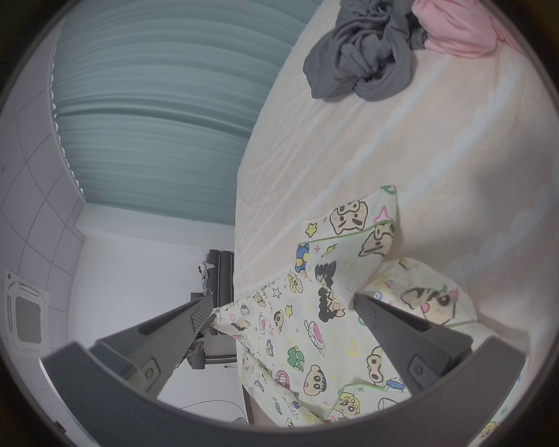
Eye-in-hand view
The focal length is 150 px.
The spot at pixel <259, 282> sits 402 mm from the camera.
The spot at pixel <306, 151> sits 278 mm from the camera.
The spot at pixel <172, 273> sits 1838 mm from the camera.
The spot at pixel <251, 161> sits 786 mm from the camera.
The spot at pixel <204, 229> sits 2247 mm from the camera.
